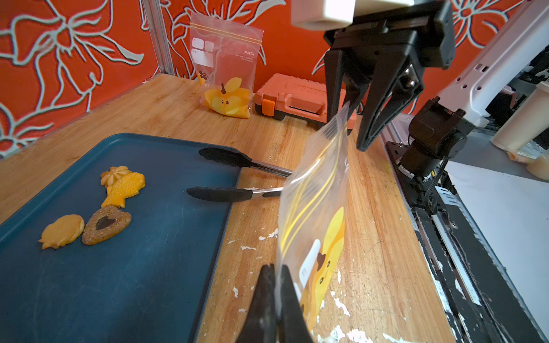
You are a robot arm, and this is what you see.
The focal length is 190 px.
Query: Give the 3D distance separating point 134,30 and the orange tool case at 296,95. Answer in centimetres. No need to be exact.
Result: 51
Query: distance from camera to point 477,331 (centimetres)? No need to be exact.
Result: 24
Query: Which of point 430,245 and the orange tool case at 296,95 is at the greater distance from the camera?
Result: orange tool case at 296,95
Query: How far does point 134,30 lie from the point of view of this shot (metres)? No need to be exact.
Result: 0.56
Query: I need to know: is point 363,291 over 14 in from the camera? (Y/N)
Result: N.
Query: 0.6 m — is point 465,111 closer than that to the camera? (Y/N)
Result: Y.
